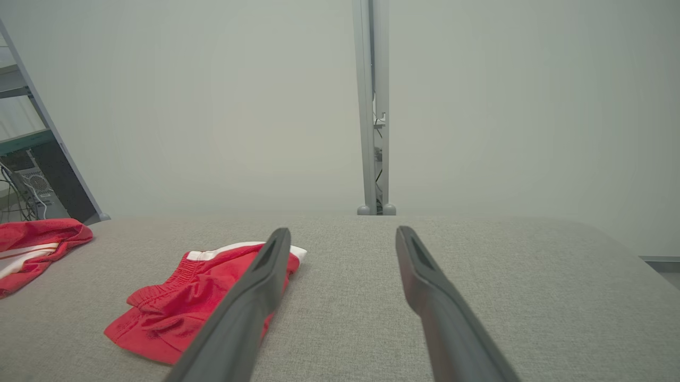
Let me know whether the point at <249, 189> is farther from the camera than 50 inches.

No

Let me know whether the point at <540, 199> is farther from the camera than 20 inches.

Yes

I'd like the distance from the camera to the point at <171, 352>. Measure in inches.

9.3 inches

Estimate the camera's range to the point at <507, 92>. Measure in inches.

23.0 inches

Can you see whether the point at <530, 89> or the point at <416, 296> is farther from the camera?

The point at <530, 89>

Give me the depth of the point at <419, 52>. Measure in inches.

22.8 inches

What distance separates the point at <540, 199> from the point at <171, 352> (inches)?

33.4 inches

